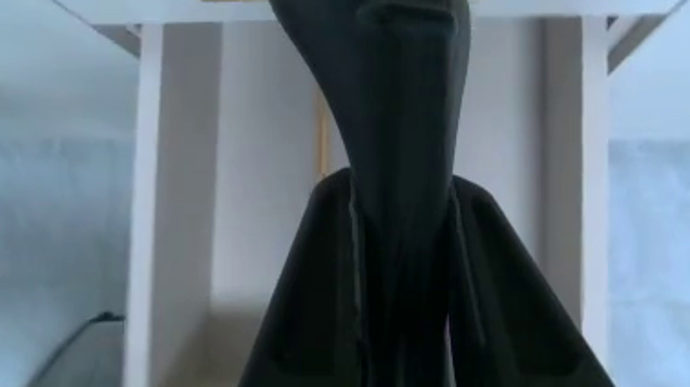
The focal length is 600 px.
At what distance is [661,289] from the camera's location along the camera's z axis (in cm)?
89.0

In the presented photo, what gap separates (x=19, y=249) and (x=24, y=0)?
0.744 metres

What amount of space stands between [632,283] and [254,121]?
639 mm

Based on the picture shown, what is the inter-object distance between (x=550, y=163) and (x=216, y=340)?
36.4cm

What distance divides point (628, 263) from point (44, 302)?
93.4 centimetres

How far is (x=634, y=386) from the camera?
0.884 m

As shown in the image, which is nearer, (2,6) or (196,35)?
(2,6)

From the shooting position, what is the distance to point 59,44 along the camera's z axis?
0.465 meters

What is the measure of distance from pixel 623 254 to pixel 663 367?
18.2cm

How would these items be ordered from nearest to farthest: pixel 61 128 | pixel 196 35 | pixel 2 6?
pixel 2 6 → pixel 196 35 → pixel 61 128

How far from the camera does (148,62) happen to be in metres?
0.461

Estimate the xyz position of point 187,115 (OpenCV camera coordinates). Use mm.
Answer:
(-133, -66, 514)

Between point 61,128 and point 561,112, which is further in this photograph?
point 61,128

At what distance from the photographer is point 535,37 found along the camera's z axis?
1.925 feet

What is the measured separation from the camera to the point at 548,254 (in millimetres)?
546

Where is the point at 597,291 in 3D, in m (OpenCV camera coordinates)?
(0.186, 0.072, 0.432)

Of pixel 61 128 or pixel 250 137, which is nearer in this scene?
pixel 250 137

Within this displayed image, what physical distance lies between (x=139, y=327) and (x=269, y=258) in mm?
167

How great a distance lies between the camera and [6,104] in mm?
686

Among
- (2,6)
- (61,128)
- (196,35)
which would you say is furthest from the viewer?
(61,128)

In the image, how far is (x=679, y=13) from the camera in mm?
387

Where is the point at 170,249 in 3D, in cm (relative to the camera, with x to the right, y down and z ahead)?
(-14.1, 4.6, 49.0)

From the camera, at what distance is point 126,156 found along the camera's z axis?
0.991 meters
